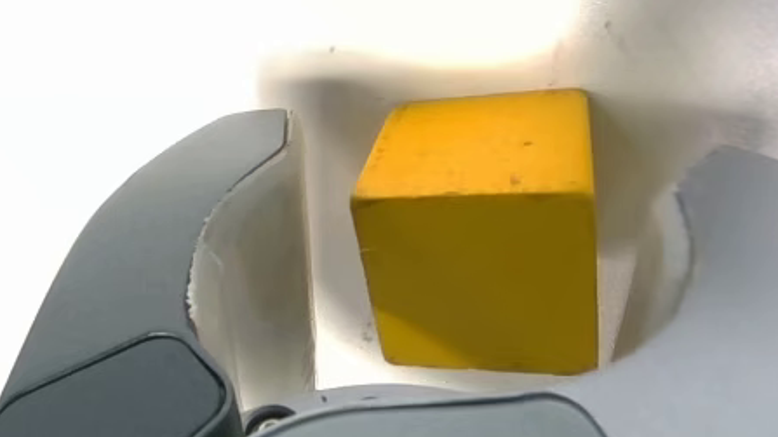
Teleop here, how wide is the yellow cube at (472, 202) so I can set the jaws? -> 3.9 centimeters
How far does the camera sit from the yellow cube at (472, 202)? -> 11.3 centimeters
